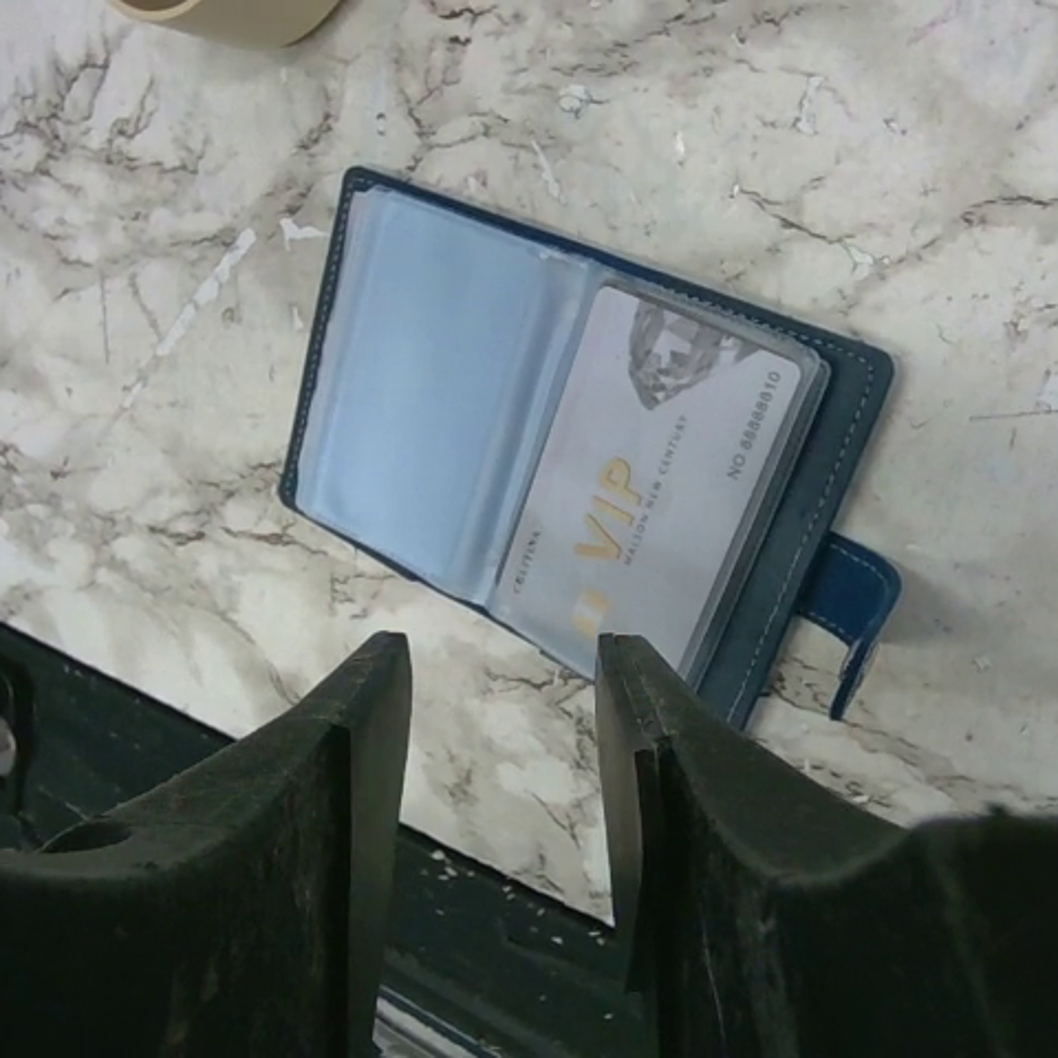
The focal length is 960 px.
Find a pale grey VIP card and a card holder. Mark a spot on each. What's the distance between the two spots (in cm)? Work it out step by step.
Pale grey VIP card: at (682, 397), depth ≈ 22.0 cm
Card holder: at (461, 292), depth ≈ 24.4 cm
Offset in the image plane ≈ 6.1 cm
Depth offset = 24.4 - 22.0 = 2.4 cm
Total distance = √(offset in the image plane² + depth offset²) = √(6.1² + 2.4²) = 6.6 cm
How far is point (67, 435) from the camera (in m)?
0.36
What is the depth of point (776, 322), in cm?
21.4
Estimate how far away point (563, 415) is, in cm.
23.8
